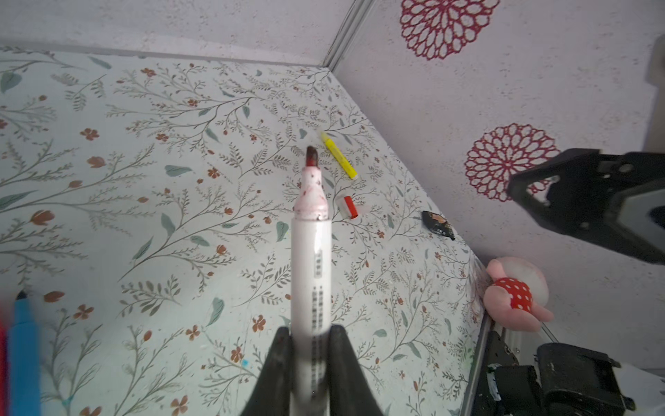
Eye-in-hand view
- measured depth of the red pen cap (millimetres): 428
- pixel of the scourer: not in frame
- distance the surface at [58, 221] to the surface at [123, 145] (millimetres): 110
- viewer distance to the uncapped white-and-red pen (millimetres): 82
- pixel of the pink plush toy: [514, 293]
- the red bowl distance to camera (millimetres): red bowl not found
- pixel of the yellow pen: [339, 156]
- camera depth of the surface at [43, 288] (millimetres): 201
